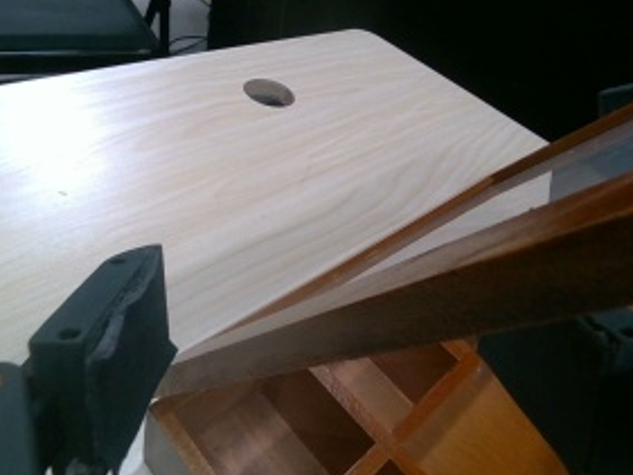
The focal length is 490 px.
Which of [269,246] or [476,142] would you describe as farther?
[476,142]

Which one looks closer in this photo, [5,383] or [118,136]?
[5,383]

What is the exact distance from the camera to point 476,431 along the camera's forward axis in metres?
0.26

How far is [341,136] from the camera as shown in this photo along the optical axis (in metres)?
0.44

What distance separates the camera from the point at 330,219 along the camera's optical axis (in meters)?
0.36

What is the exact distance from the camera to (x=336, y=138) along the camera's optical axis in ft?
1.43

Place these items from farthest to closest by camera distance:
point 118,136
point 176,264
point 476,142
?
point 476,142, point 118,136, point 176,264

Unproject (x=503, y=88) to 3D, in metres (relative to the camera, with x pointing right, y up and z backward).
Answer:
(0.383, 0.306, -1.044)

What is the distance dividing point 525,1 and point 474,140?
24.40 inches

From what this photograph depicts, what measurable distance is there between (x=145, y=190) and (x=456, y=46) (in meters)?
0.95

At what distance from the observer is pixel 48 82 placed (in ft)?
1.23

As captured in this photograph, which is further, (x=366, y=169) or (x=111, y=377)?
(x=366, y=169)

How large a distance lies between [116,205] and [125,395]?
0.843 feet

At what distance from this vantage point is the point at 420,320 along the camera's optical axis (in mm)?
65

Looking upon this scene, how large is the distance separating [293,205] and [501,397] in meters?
0.18

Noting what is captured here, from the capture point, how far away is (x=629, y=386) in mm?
69

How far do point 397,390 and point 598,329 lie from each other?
0.21 metres

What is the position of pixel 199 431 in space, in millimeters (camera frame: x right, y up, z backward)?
(-54, -89, -219)

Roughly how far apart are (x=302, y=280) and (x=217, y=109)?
189 mm

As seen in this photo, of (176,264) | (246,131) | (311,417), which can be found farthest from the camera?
(246,131)

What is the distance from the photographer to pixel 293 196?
36.3 centimetres

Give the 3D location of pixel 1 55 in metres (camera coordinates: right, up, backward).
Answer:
(-0.544, 0.316, -0.802)

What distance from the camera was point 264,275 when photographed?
0.988 feet
